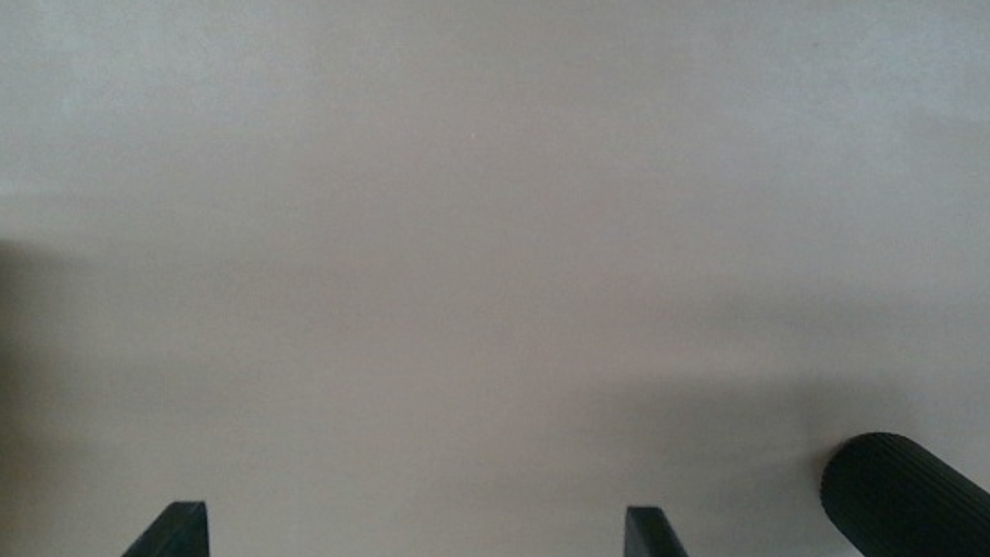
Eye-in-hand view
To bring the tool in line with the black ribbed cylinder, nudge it right.
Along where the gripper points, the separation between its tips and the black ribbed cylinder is 26 cm.
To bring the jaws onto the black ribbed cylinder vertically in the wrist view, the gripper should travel 15 cm down.
